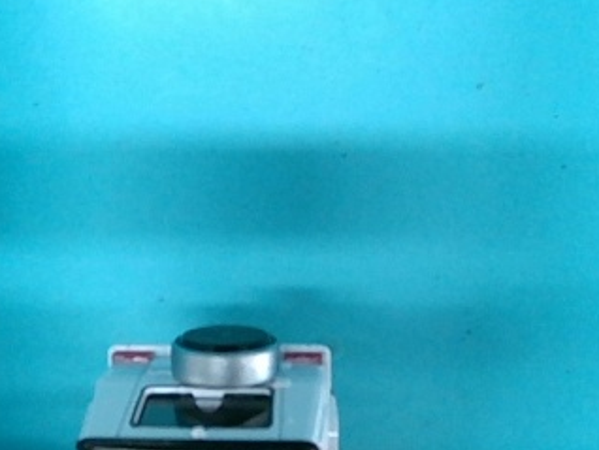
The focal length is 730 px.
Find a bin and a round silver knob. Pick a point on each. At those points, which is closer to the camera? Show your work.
Bin: at (473, 98), depth: about 21.5 cm
Round silver knob: at (210, 356), depth: about 14.7 cm
Comparison: 14.7 < 21.5
Answer: round silver knob
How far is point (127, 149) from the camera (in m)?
0.21
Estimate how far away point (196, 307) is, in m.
0.23
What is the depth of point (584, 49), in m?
0.21
